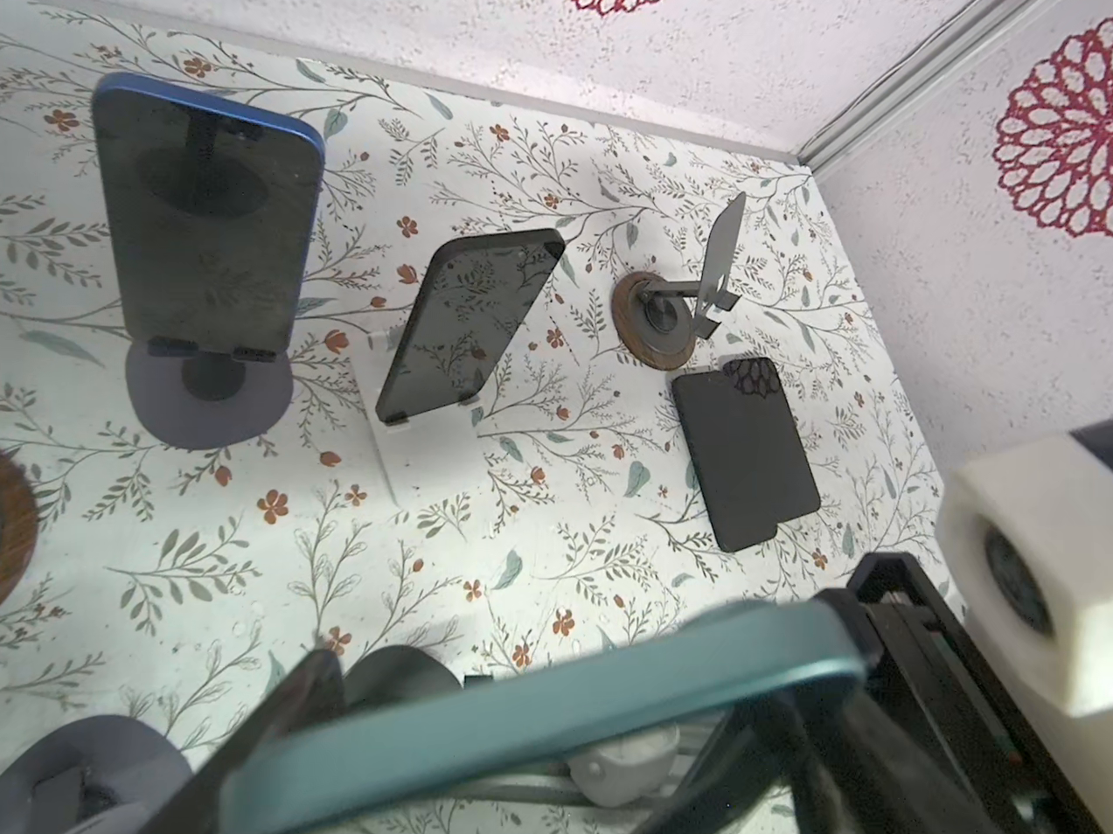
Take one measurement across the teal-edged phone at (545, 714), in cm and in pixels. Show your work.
Real span: about 6.3 cm
Edge pixels: (219, 810), (843, 628)
Span in pixels = sqrt((843 - 219)^2 + (810 - 628)^2) = 650 px
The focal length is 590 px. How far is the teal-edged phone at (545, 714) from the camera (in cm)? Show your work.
Distance from the camera = focal length * real span / span in pixels = 590 * 6.3 / 650 = 5.7 cm
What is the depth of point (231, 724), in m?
0.292
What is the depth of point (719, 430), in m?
0.530
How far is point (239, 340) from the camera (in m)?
0.297
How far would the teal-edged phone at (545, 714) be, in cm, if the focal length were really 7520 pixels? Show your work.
Distance from the camera = focal length * real span / span in pixels = 7520 * 6.3 / 650 = 72.9 cm
